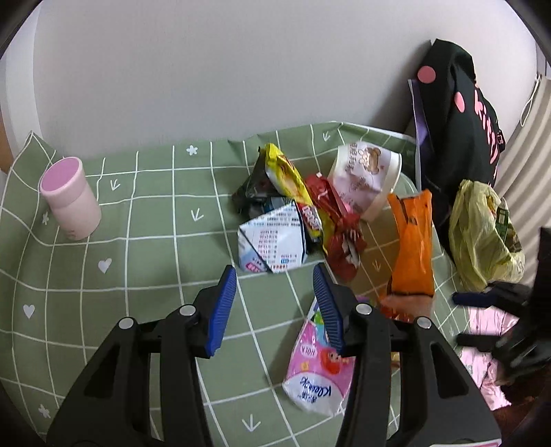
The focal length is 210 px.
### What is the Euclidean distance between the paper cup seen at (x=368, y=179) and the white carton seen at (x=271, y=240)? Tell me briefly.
roughly 6.0 inches

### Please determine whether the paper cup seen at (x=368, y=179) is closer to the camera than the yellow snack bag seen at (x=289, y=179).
no

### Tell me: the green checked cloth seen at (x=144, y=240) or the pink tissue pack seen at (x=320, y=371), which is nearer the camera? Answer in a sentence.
The pink tissue pack is nearer the lens.

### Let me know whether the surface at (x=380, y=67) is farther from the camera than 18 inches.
no

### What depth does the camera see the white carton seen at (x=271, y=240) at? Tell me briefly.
Looks like 7.1 inches.

